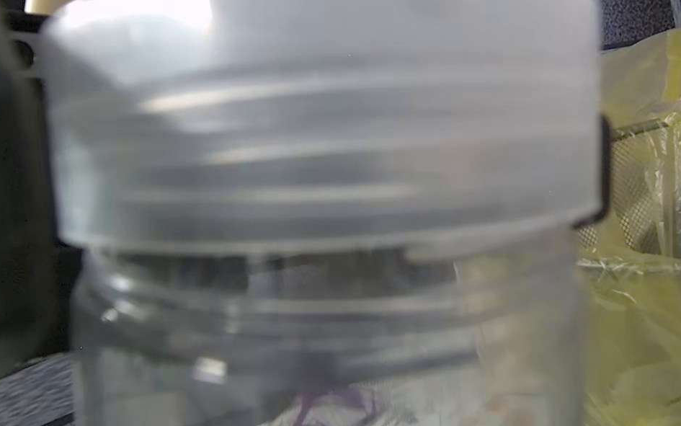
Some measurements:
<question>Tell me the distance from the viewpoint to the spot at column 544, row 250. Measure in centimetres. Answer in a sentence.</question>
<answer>Its depth is about 6.4 cm.</answer>
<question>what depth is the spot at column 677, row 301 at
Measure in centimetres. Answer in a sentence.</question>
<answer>I'd say 22.0 cm.</answer>
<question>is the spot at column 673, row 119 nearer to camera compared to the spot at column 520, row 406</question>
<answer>no</answer>
